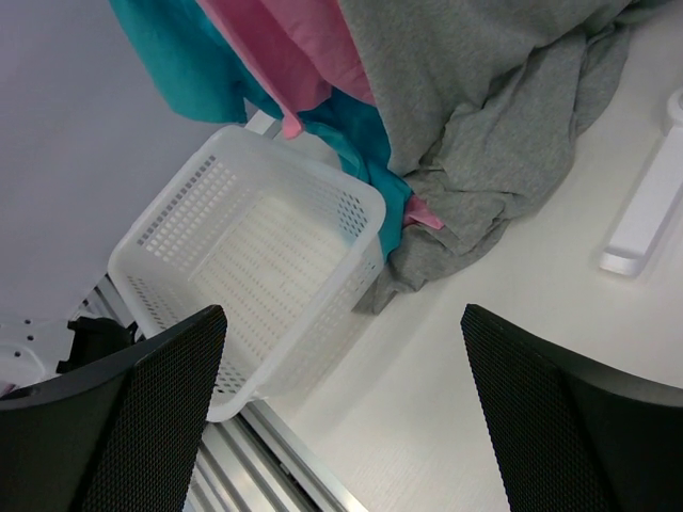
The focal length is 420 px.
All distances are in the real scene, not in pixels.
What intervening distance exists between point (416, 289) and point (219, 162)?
0.348 metres

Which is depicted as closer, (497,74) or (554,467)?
(554,467)

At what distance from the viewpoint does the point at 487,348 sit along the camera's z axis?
4.91 inches

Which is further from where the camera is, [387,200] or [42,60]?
[42,60]

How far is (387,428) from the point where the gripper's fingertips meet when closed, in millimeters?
281

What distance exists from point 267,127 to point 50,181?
13.45 inches

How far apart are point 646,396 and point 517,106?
422mm

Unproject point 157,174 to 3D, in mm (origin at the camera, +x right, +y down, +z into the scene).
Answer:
(-332, -152, 733)

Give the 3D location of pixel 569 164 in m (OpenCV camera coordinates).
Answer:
(0.228, -0.098, 0.422)

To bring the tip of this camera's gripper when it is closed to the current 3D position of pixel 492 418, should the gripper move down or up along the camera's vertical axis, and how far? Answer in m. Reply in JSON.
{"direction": "down", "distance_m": 0.026}

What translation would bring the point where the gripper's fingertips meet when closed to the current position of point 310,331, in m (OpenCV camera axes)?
(-0.031, 0.045, 0.233)

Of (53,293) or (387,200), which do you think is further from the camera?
(53,293)

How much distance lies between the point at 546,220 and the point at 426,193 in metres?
0.129

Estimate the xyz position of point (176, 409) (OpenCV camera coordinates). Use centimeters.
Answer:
(-4.4, 3.8, 10.7)

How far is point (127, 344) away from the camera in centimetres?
47.1

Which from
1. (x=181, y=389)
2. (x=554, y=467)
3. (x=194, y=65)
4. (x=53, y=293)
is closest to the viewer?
(x=554, y=467)

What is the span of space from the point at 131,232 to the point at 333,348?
329 mm

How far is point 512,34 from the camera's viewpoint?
1.242ft

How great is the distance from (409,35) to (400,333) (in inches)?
10.86

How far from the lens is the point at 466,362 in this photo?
386 millimetres

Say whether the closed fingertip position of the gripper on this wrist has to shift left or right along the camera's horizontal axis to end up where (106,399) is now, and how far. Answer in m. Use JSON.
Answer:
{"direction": "left", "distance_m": 0.043}

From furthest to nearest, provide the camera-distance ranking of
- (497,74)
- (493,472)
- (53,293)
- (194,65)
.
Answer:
(53,293)
(194,65)
(497,74)
(493,472)

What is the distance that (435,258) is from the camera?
1.407 feet

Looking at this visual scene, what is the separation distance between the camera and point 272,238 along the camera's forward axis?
1.909 ft

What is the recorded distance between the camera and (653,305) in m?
0.338

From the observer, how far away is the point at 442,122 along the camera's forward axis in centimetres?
43.3

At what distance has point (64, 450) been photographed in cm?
6.5
